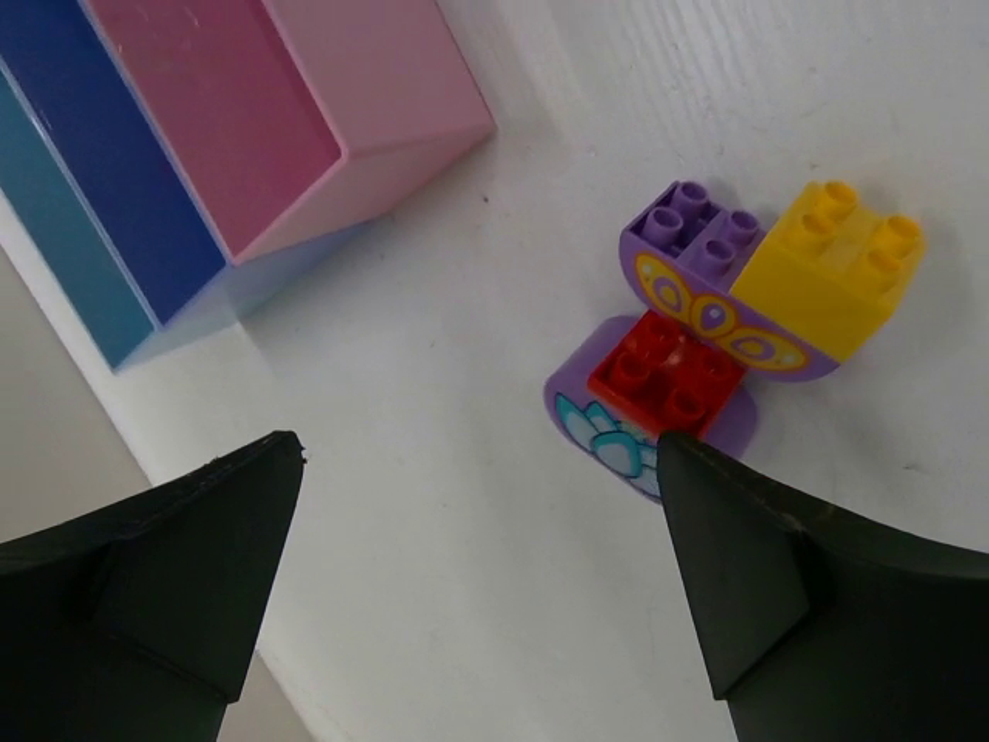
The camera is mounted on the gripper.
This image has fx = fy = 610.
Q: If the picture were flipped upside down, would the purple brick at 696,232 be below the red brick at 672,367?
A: Yes.
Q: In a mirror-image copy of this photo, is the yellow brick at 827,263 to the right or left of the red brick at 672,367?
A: Left.
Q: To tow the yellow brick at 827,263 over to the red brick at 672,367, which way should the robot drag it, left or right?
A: Left.
